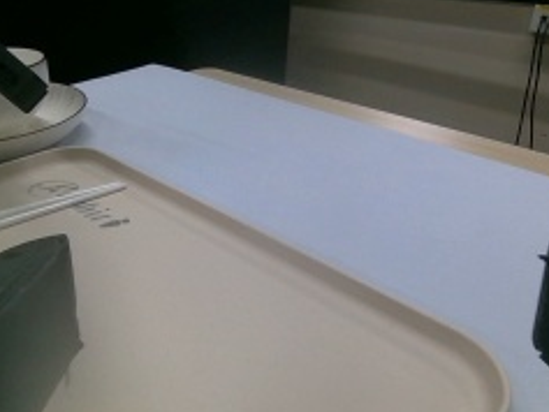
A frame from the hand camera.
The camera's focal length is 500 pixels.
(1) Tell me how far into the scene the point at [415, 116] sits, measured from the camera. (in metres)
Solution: 1.64 metres
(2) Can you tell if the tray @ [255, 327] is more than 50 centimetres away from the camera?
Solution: No
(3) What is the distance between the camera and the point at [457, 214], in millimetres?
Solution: 358 millimetres
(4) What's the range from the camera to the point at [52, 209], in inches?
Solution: 14 inches
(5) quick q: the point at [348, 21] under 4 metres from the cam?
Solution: Yes
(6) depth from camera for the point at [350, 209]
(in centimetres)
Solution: 36 centimetres
